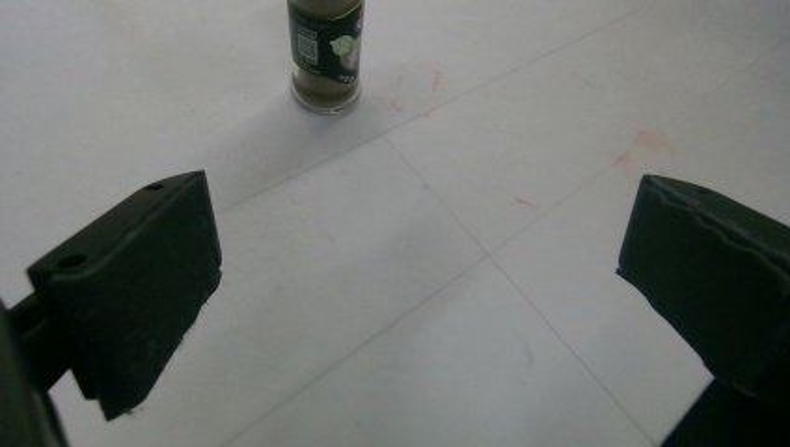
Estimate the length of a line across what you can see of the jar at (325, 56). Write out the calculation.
Real span ≈ 3.4 cm
Edge pixels: (293, 56), (360, 56)
Span in pixels = 360 − 293 = 67 px
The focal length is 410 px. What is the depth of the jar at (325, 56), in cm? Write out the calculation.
Depth = focal length × real span ÷ span in pixels = 410 × 3.4 ÷ 67 = 20.8 cm
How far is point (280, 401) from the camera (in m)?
0.157
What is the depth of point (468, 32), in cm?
29.1
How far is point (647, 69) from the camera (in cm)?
29.9
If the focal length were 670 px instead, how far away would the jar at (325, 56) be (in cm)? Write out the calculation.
Depth = focal length × real span ÷ span in pixels = 670 × 3.4 ÷ 67 = 34.0 cm
